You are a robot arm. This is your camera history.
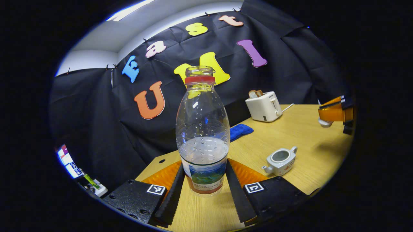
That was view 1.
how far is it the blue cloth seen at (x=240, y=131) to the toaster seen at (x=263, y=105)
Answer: 19.3 centimetres.
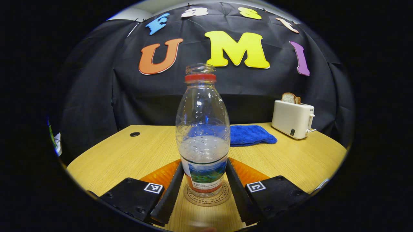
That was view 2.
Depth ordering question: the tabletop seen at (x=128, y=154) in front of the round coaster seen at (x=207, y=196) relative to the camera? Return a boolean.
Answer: False
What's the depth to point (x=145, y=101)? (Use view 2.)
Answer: 50.4 centimetres.
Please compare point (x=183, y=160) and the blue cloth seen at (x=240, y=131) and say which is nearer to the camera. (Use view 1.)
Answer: Point (x=183, y=160).
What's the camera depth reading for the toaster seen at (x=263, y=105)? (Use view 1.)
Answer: 46.2 centimetres.
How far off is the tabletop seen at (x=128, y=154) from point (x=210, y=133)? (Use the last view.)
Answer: 31.0 centimetres.
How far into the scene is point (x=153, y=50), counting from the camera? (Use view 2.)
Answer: 43.1 centimetres.
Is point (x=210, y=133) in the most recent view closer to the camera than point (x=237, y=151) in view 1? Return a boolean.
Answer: True
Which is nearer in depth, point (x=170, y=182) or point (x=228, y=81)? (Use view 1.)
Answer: Point (x=170, y=182).
